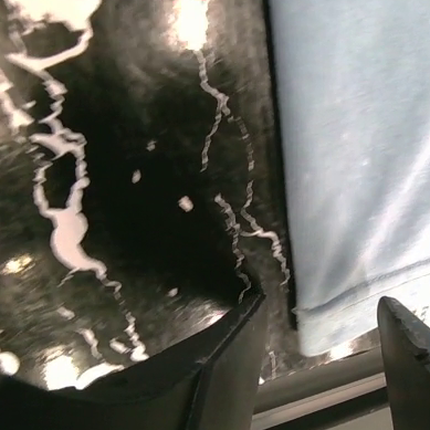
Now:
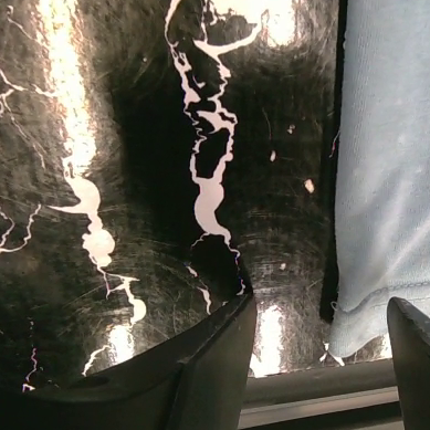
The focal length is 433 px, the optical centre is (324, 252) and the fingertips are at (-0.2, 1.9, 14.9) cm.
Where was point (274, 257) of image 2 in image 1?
[160, 284]
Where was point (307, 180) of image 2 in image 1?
[183, 198]
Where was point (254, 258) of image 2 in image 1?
[137, 288]
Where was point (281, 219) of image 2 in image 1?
[160, 243]
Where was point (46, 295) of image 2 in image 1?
out of view
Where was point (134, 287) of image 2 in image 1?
out of view
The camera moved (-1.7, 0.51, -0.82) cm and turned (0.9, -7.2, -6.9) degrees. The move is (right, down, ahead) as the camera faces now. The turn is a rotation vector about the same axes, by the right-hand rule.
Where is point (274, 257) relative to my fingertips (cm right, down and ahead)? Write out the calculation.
In image 1: (160, 284)
Lens distortion: small
Without the rotation = (160, 284) rotated by (-0.9, 7.2, 6.9) degrees = (217, 273)
Shift in x = 217 − 274 = -57 px
Pixels from centre = 217 − 324 = -107 px
Depth = (focal length × move right − pixels from centre × move ahead) / shift = (433 × (-1.7) − (-107) × (-0.82)) / (-57) = (-736.1 − 87.74) / (-57) = -823.84 / (-57) = 14.5 cm
Right of the camera = (x − centre x) × depth / focal length = (274 − 324) × 14.5 / 433 = -1.7 cm
Down from the camera = (y − centre y) × depth / focal length = (257 − 252) × 14.5 / 433 = 0.2 cm
From the fingertips = (right, down, depth) − fingertips = (-1.7, 0.2, 14.5) − (-0.2, 1.9, 14.9) = (-1.5, -1.7, -0.4) cm
If I closed now, would that point be between the fingertips? maybe
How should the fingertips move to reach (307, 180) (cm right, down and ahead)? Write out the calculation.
In image 1: (183, 198)
Lens distortion: small
Without the rotation = (183, 198) rotated by (-0.9, 7.2, 6.9) degrees = (248, 194)
Shift in x = 248 − 307 = -59 px
Pixels from centre = 248 − 324 = -76 px
Depth = (focal length × move right − pixels from centre × move ahead) / shift = (433 × (-1.7) − (-76) × (-0.82)) / (-59) = (-736.1 − 62.32) / (-59) = -798.42 / (-59) = 13.5 cm
Right of the camera = (x − centre x) × depth / focal length = (307 − 324) × 13.5 / 433 = -0.5 cm
Down from the camera = (y − centre y) × depth / focal length = (180 − 252) × 13.5 / 433 = -2.2 cm
From the fingertips = (right, down, depth) − fingertips = (-0.5, -2.2, 13.5) − (-0.2, 1.9, 14.9) = (-0.3, -4.1, -1.4) cm
If I closed now, would that point be between the fingertips? no
